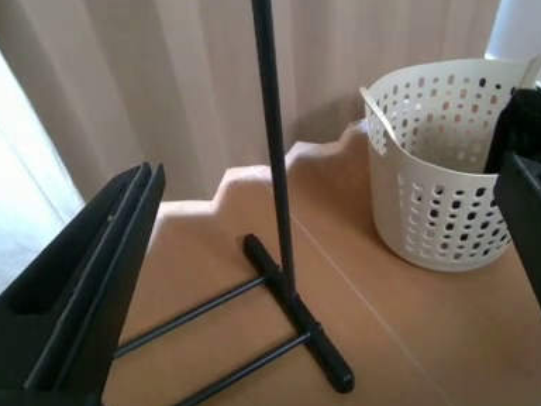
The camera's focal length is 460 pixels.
Taking the spot at pixel 507,90 as the reference, how far behind it is the spot at pixel 431,31 in depth, in centimeters? Tell me briefly. -> The spot at pixel 431,31 is 23.0 centimeters farther back.
How far apart are the spot at pixel 323,27 and the spot at pixel 431,31 in real space, point to point, in centimeters? Tell me briefly. -> Somewhere around 36.8 centimeters.
If I'm looking through this camera, how far away is the spot at pixel 486,100, in centimeters? Tell me briefly. -> Depth: 101.7 centimeters.
Which is more close to camera, the spot at pixel 323,27 or the spot at pixel 436,226? Tell me briefly. -> Closer: the spot at pixel 436,226
Could you estimate how far the spot at pixel 278,351 is from the camera, in centimeters? Tell me briefly. -> Maybe 88.0 centimeters.
what is distance of the spot at pixel 7,45 to the camera
In centimeters, please. Tell me briefly. -> The depth is 73.1 centimeters.
